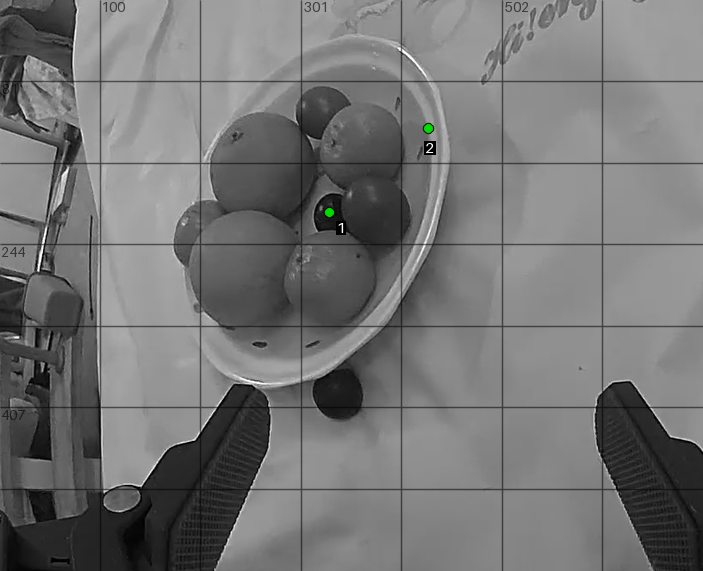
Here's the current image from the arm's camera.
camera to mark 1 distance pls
Its depth is about 26.2cm.
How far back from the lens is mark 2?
That's 23.6cm.
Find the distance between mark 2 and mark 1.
Looks like 6.4cm.
